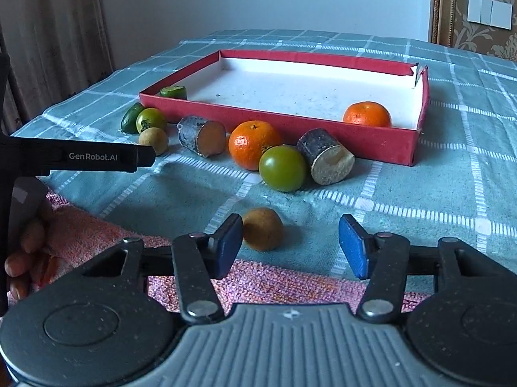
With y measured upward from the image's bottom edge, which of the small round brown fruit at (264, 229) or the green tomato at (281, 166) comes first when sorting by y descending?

the green tomato

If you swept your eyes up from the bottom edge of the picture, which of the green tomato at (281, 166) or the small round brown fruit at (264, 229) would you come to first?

the small round brown fruit

